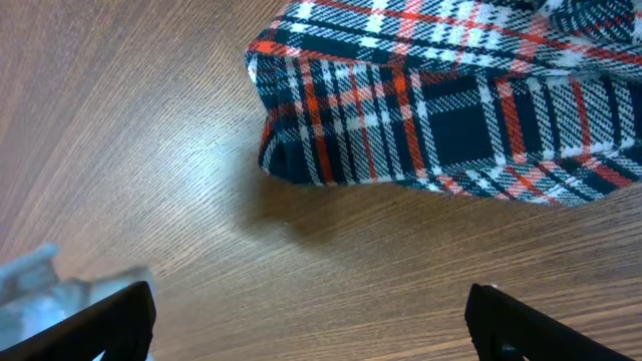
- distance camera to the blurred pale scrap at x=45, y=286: 15.1 in
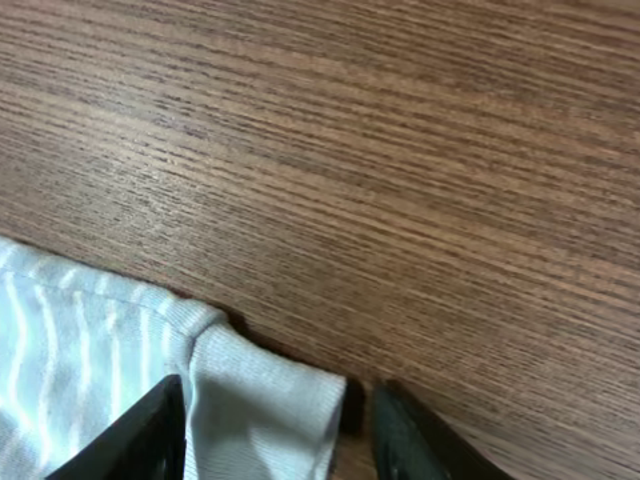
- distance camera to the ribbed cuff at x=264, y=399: 3.9 in
